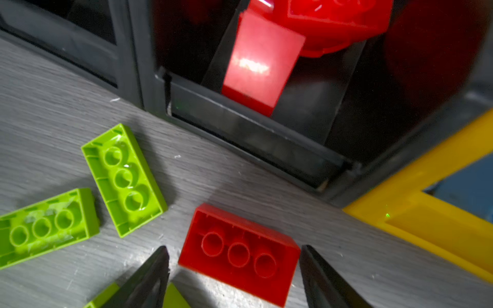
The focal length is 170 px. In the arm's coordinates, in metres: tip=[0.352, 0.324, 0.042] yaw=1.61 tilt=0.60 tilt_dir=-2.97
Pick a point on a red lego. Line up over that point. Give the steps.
Red lego: pixel (238, 253)
Spot straight below the gripper: (235, 248)
Offset right in the image ≈ 0.002 m
Offset up in the image ≈ -0.003 m
Image right, in the arm's axes = (cos(yaw), sin(yaw)) = (cos(1.61), sin(1.61)) = (-0.039, 0.999)
Image up, in the arm's axes = (-sin(yaw), cos(yaw)) = (-0.999, -0.039)
Move = offset right · image right + offset up · image up = 0.002 · (-0.039, 0.999) + (-0.003) · (-0.999, -0.039) = (0.003, 0.002) m
Goal = tip + move = (0.352, 0.324) + (0.003, 0.002) = (0.355, 0.326) m
Distance to move = √(0.003² + 0.002²) = 0.004 m
Already lined up (within 0.02 m)? 0.004 < 0.02, so yes
